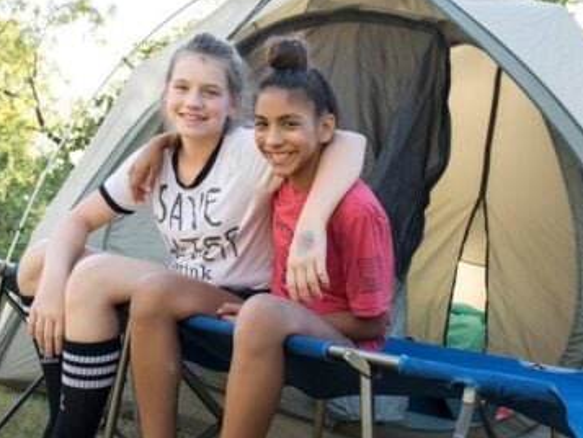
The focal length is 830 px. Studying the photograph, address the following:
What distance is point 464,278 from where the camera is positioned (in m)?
3.16

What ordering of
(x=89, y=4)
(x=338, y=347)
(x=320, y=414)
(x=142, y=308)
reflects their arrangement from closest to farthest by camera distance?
(x=338, y=347)
(x=142, y=308)
(x=320, y=414)
(x=89, y=4)

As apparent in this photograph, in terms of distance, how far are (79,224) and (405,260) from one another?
3.41 feet

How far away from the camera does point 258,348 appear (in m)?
1.50

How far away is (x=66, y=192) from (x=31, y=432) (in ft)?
2.43

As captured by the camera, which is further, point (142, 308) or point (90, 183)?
point (90, 183)

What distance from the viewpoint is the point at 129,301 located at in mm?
1784

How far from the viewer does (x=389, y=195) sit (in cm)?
251

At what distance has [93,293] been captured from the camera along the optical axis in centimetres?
178

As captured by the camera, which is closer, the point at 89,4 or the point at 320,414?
the point at 320,414

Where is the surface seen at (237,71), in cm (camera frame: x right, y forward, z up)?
(-13, 197, 35)

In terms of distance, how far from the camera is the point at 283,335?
1.50 metres

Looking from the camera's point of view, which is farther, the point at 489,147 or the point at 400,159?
the point at 489,147

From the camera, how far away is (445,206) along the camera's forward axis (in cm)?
317

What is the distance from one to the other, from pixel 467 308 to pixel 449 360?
1.27m

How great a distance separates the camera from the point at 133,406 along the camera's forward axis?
2.71 metres

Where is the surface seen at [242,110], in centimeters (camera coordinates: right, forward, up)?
(-12, 205, 27)

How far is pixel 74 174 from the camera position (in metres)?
2.80

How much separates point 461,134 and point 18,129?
315 centimetres

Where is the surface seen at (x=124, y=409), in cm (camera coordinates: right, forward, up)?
(-52, 275, -60)

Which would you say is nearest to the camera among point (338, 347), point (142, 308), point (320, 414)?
point (338, 347)

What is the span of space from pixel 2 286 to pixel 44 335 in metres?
0.47

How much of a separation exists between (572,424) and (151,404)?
839 mm
